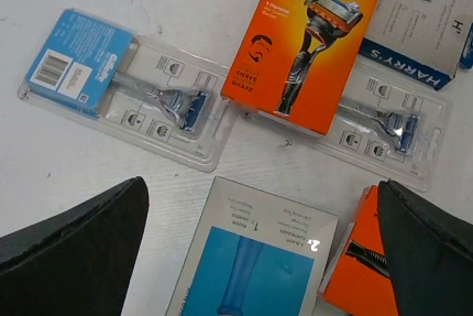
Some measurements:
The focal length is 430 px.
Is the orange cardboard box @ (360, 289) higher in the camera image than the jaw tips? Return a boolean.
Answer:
false
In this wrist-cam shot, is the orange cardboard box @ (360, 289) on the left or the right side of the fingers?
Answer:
right
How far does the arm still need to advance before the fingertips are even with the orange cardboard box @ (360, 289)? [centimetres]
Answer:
3.9 centimetres
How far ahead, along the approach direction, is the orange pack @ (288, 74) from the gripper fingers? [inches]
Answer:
7.9 inches
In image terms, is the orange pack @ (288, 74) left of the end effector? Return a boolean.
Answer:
false
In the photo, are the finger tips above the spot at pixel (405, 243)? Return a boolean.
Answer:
true
